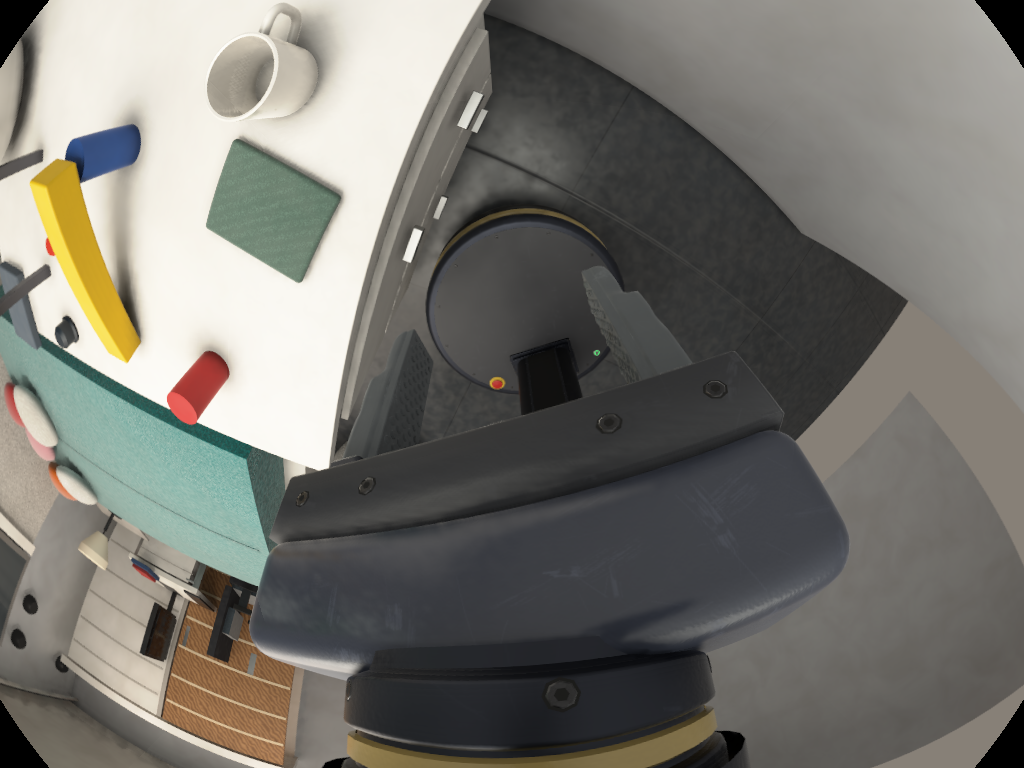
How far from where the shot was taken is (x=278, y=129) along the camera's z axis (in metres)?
0.26

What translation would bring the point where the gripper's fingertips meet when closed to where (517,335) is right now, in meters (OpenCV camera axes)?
(0.020, -0.112, 0.888)

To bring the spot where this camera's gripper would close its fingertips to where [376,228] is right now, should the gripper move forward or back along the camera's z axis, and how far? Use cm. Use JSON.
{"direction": "forward", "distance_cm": 18.9}

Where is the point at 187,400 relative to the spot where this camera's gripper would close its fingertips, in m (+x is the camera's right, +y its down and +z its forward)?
(-0.432, 0.050, 0.195)

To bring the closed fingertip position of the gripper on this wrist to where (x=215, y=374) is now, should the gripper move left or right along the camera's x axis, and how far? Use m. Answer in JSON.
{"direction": "left", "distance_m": 0.431}

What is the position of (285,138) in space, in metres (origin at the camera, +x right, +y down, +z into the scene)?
(-0.237, -0.256, 0.265)

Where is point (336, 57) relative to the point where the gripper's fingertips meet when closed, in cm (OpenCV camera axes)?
(-16.6, -28.9, 6.6)

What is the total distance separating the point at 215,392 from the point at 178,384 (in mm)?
65

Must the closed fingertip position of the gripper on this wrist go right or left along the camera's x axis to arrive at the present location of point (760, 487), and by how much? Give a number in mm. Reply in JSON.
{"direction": "right", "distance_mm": 39}

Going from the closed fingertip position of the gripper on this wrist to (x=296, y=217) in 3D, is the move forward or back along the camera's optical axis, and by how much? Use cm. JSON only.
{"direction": "forward", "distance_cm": 15.9}

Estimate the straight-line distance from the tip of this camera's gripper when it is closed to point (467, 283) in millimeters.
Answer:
824

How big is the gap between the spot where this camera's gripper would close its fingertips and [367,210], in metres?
0.28

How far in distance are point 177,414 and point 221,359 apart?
110 mm

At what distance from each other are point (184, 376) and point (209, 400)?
5.3 centimetres

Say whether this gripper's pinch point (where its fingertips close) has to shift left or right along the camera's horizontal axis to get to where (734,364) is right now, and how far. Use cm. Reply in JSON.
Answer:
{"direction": "right", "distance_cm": 4.7}

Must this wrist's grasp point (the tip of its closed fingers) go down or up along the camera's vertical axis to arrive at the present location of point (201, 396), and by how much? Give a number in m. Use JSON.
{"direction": "down", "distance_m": 0.046}

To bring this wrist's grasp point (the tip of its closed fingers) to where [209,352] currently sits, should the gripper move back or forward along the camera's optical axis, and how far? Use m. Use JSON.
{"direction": "forward", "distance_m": 0.260}

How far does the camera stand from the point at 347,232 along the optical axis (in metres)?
0.34

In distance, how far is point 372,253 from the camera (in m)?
0.36

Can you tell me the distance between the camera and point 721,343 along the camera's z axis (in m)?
1.39
